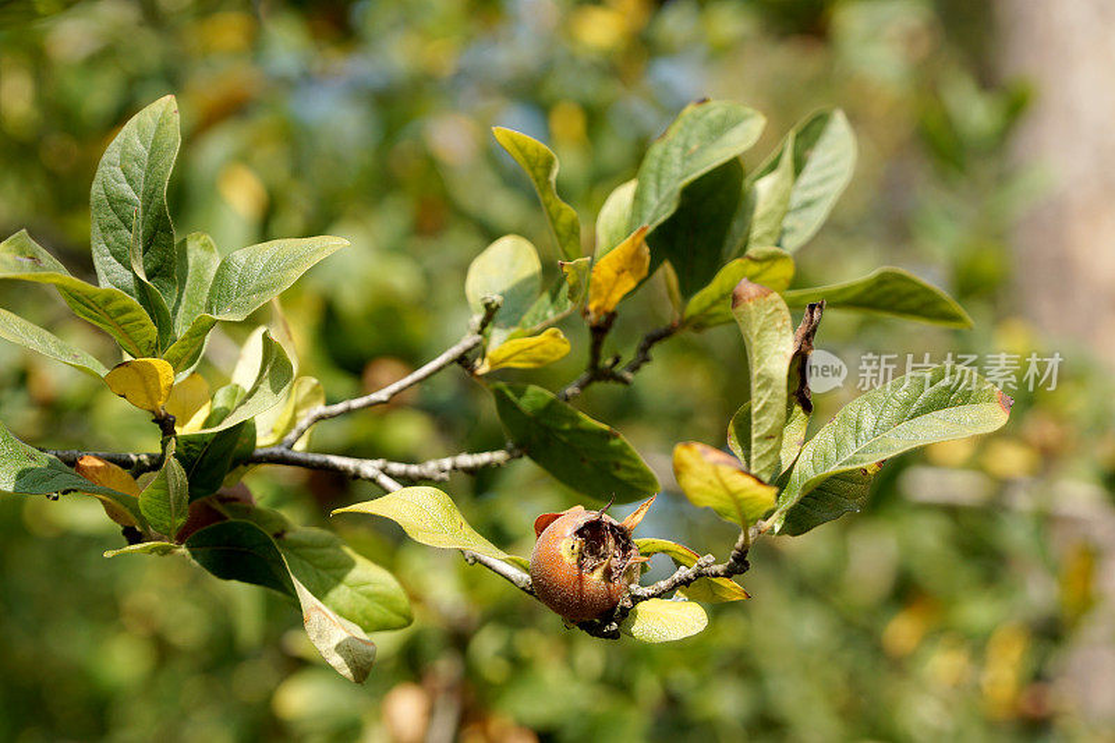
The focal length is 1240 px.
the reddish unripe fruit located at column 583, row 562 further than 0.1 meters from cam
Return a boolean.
True
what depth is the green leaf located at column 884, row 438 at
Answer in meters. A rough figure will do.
Approx. 0.32 meters
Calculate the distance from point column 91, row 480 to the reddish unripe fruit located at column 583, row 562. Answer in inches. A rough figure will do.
Approx. 5 inches
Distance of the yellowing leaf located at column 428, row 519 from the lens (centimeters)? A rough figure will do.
Approx. 32 centimeters
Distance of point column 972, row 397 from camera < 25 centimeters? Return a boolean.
False
